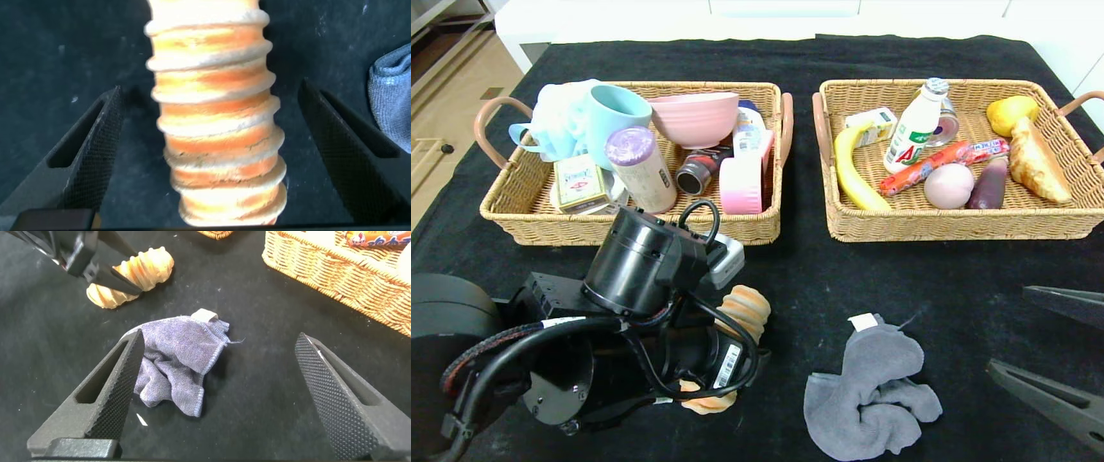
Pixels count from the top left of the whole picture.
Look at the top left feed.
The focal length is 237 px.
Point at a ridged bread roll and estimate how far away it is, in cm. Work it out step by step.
Position in the image: (215, 99)
Edges: (159, 105), (269, 90)
Span in pixels = √((269 − 159)² + (105 − 90)²) = 111 px
Physical span ≈ 5.3 cm
Depth = focal length × physical span / span in pixels = 237 × 5.3 / 111 = 11.3 cm
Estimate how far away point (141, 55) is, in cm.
13.1
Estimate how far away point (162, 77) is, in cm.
10.6
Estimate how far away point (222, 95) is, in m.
0.103
